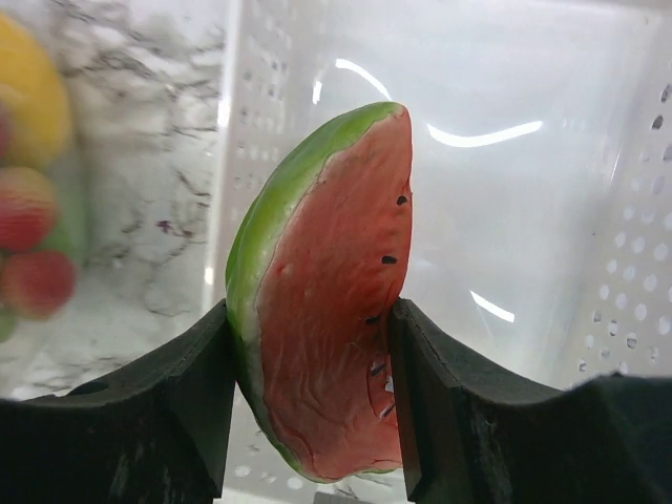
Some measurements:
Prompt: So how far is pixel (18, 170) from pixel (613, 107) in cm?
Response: 30.7 centimetres

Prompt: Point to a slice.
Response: (324, 306)

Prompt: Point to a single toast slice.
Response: I can't tell, because I don't see any single toast slice.

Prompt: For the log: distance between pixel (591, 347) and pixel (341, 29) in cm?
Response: 23.5 centimetres

